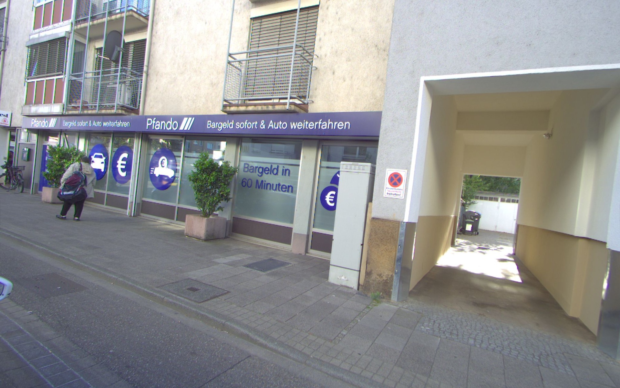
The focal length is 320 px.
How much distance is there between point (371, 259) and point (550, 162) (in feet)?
19.4

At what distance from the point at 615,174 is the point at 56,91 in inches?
588

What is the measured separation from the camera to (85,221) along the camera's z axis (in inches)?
323

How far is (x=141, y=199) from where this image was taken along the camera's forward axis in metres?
9.70

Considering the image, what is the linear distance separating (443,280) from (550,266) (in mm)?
2422

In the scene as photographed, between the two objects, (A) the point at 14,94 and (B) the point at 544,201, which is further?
(A) the point at 14,94

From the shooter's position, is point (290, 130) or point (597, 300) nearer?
point (597, 300)

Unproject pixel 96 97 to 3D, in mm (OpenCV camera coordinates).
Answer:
(-6644, -3120, 9844)

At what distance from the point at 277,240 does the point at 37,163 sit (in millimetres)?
11783

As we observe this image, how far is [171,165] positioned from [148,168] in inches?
46.2

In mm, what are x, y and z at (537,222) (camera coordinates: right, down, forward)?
(5959, 493, 8399)

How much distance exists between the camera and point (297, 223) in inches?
276

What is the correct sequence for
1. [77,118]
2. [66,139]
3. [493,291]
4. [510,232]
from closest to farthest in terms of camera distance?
1. [493,291]
2. [77,118]
3. [66,139]
4. [510,232]

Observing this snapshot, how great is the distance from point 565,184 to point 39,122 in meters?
16.1

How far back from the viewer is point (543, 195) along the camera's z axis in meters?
8.04

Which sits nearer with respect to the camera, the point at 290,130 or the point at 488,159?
the point at 290,130

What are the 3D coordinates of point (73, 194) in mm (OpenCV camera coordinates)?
(-5669, -198, 7580)

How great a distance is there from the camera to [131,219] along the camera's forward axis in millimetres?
9246

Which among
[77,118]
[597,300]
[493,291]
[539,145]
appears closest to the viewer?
[597,300]

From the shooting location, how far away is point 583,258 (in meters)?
4.92

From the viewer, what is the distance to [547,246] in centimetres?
723

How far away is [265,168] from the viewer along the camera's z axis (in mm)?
7591

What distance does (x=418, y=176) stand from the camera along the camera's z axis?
15.1 ft
